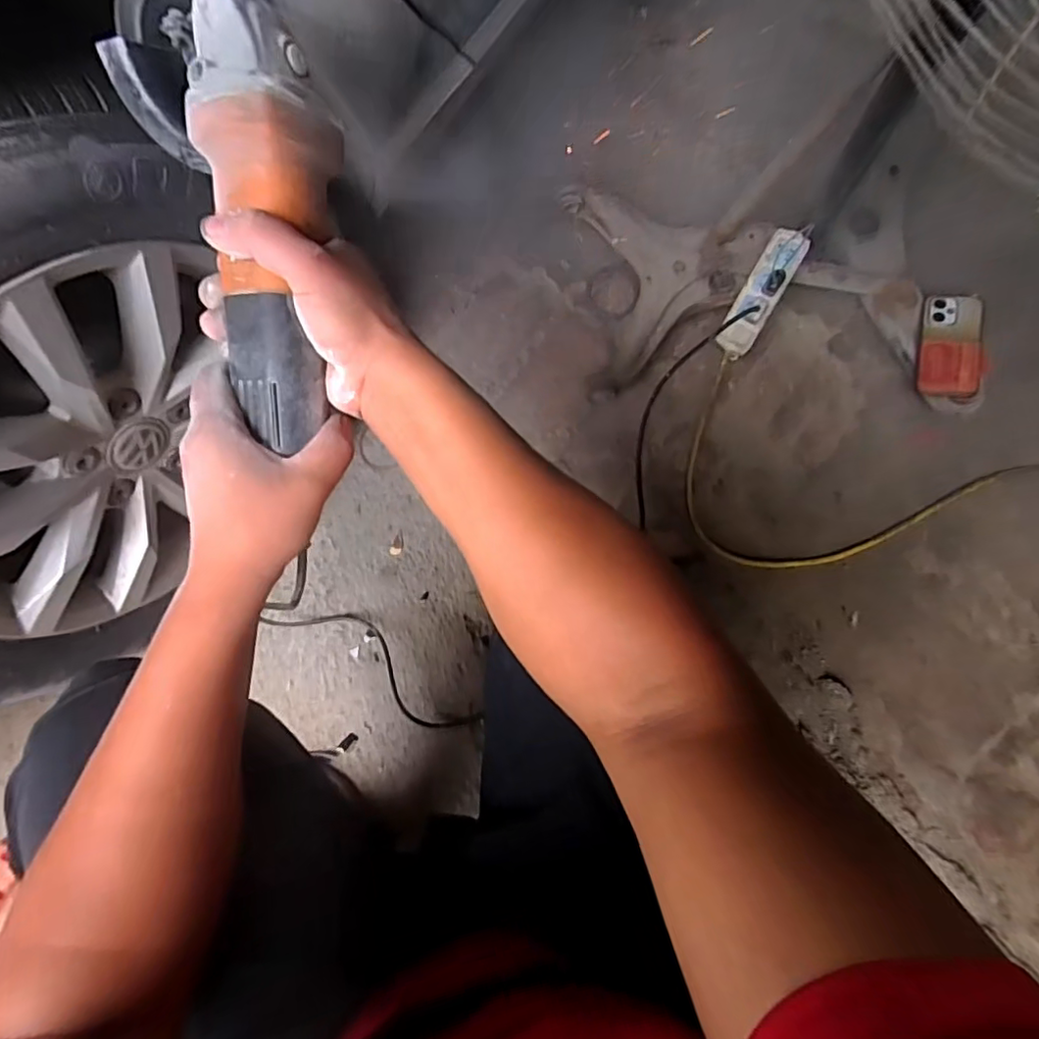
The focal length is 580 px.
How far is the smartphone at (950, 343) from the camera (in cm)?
82.0
